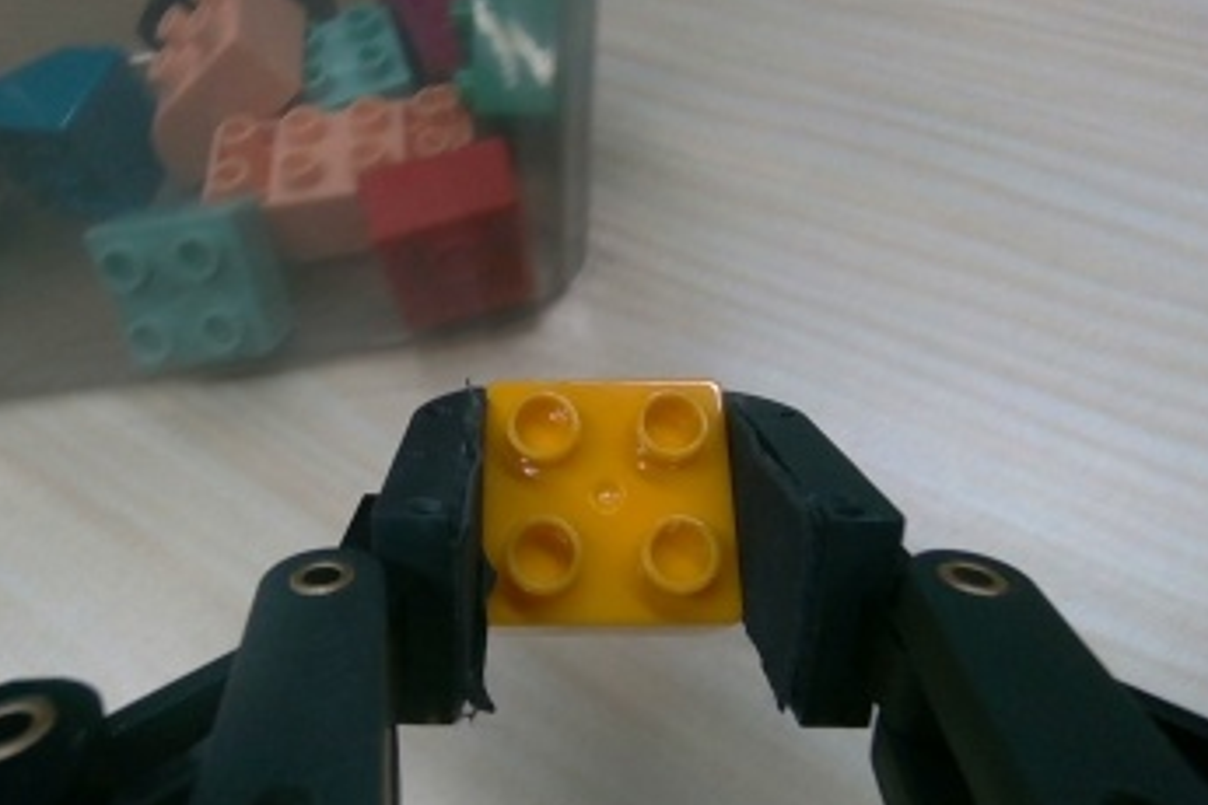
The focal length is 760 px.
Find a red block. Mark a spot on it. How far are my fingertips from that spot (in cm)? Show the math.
Where the fingertips would meet: at (598, 446), depth: about 11.2 cm
Red block: at (439, 201), depth: about 15.5 cm
Ahead = object depth - fingertip depth = 15.5 - 11.2 = 4.3 cm
Right of the fingertips: about -2.9 cm
Down from the fingertips: about -4.8 cm
Distance = sqrt(ahead^2 + right^2 + down^2) = sqrt(4.3^2 + (-2.9)^2 + (-4.8)^2) = 7.1 cm
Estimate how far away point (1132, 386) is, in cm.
15.7
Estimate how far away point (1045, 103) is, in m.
0.197
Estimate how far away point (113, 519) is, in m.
0.169
